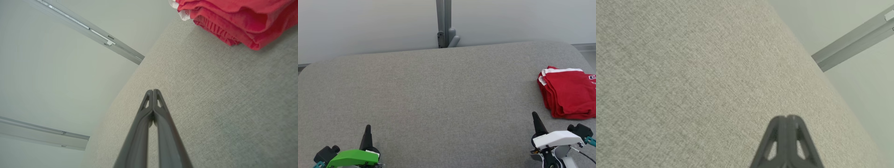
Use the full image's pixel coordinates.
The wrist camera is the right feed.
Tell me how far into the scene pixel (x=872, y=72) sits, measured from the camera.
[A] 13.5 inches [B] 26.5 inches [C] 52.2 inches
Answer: B
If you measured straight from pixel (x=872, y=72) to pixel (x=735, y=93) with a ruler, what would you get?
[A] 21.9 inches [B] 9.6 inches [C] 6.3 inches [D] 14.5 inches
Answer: A
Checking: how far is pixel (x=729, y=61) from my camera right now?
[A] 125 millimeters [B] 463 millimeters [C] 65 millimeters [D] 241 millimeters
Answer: D
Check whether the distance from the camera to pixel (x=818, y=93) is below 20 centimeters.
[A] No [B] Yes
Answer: A
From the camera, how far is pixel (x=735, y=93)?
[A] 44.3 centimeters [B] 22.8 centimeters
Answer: B
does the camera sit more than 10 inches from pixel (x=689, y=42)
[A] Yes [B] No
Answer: B
